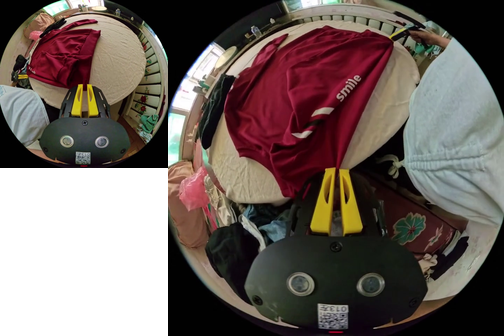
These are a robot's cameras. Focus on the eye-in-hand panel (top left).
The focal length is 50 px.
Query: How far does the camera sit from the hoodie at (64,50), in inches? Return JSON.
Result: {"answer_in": 8}
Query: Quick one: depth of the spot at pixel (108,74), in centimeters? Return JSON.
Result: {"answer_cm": 17}
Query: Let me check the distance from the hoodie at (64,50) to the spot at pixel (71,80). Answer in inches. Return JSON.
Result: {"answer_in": 6}
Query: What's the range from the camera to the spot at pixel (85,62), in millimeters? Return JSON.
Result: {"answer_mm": 166}
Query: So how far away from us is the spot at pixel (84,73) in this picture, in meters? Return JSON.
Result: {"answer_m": 0.17}
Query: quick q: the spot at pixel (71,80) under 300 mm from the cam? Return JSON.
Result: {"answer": true}
